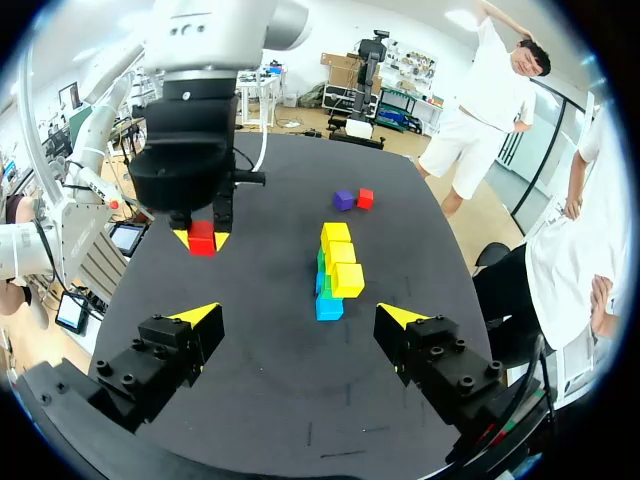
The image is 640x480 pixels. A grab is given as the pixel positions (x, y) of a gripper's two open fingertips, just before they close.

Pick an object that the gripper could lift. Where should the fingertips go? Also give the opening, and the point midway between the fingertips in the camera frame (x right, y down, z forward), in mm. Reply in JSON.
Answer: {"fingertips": [[306, 259], [367, 273]], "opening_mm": 82, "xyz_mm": [40, 44, 268]}

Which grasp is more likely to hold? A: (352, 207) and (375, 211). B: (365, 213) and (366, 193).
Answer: B

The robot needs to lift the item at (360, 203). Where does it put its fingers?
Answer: [[352, 199], [374, 204]]

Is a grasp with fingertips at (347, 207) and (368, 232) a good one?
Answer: No

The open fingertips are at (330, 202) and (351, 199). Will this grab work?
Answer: Yes

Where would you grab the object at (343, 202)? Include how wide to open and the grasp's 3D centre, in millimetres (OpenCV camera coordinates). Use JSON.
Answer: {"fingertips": [[333, 193], [353, 214]], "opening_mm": 75, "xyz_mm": [76, -62, 437]}

